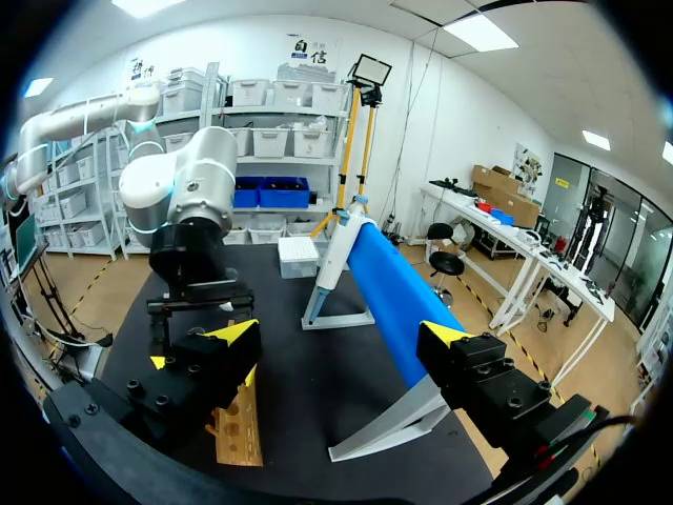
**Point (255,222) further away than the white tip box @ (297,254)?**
Yes

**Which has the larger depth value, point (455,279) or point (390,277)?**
point (455,279)

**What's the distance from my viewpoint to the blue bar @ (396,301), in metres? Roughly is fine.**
0.2

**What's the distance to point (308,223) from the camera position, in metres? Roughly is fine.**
2.2

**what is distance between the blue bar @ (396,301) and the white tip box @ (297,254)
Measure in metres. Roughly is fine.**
0.4

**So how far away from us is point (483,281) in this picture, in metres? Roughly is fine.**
2.1

